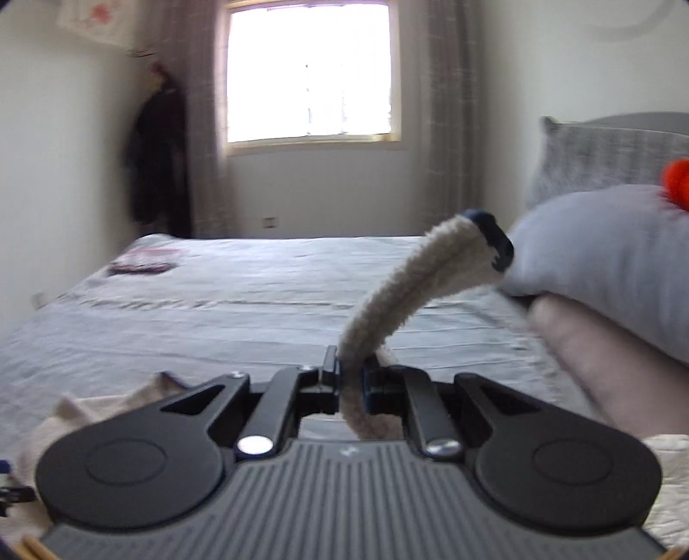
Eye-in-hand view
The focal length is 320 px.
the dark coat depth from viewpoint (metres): 1.8
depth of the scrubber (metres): no scrubber in this image
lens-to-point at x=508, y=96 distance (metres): 1.6
